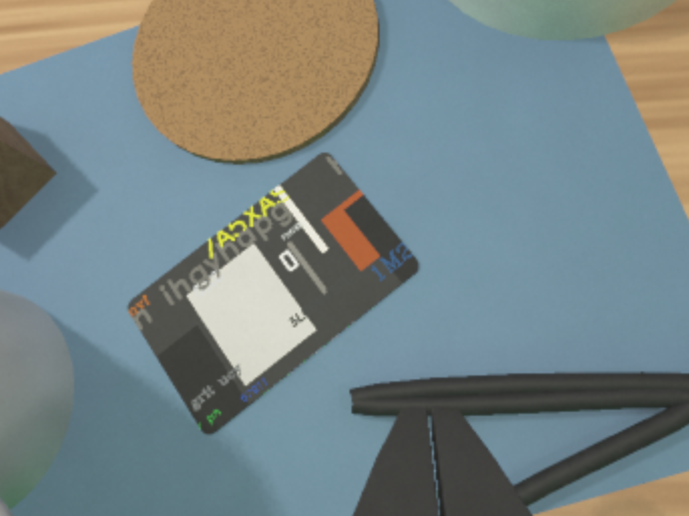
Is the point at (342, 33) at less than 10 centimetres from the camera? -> no
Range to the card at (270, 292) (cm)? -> 22.0 centimetres
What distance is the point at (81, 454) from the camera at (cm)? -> 22.1 centimetres
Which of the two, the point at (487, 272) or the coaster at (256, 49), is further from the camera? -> the coaster at (256, 49)
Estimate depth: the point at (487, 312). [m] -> 0.203 metres
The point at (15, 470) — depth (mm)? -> 207 millimetres
